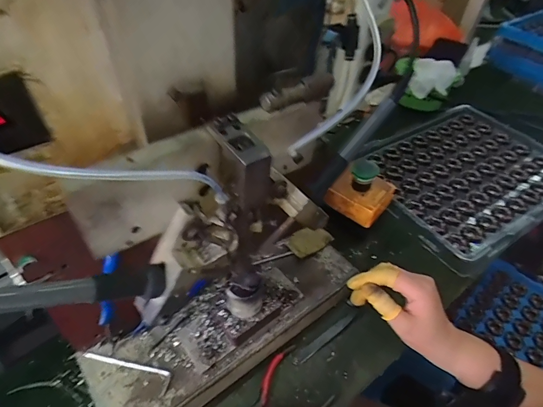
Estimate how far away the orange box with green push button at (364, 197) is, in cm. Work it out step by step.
Endpoints: (378, 165), (338, 212)
Physical size ≈ 8.7 cm
Size in pixels = √((378 - 338)² + (212 - 165)²) = 62 px
Focal length ≈ 350 px
Depth = focal length × physical size / size in pixels = 350 × 8.7 / 62 = 49.1 cm
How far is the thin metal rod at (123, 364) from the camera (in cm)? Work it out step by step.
Endpoints: (84, 351), (165, 392)
Physical size ≈ 8.6 cm
Size in pixels = √((165 - 84)² + (392 - 351)²) = 91 px
Depth = focal length × physical size / size in pixels = 350 × 8.6 / 91 = 33.1 cm
